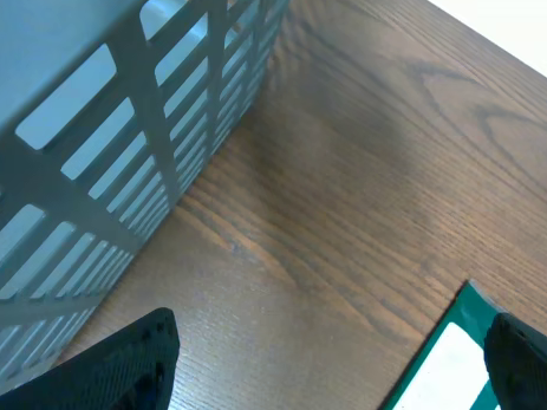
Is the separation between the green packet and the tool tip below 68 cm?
Yes.
